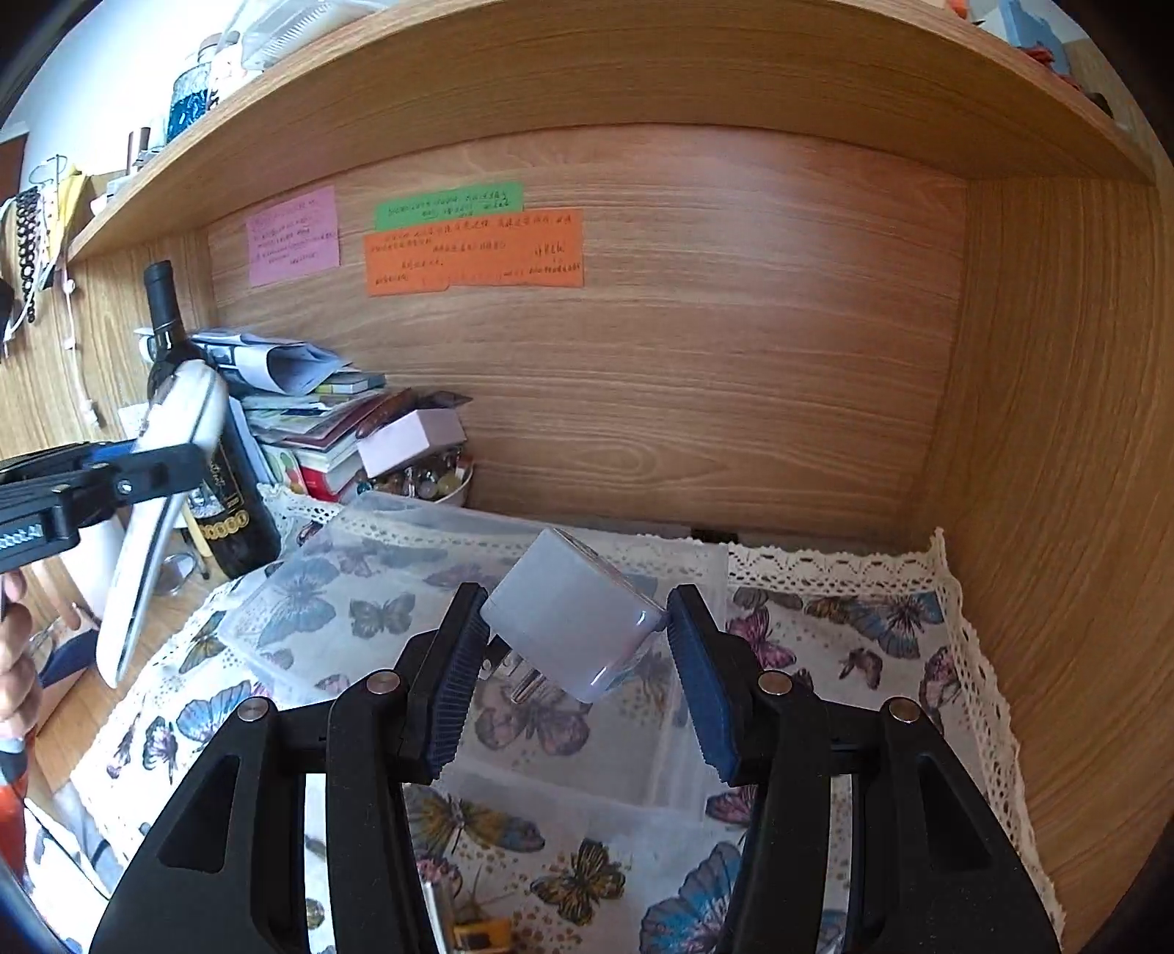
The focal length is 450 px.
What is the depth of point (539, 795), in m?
0.194
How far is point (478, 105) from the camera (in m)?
0.234
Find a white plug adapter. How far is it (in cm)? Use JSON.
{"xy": [573, 624], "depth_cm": 10.3}
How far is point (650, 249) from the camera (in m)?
0.305
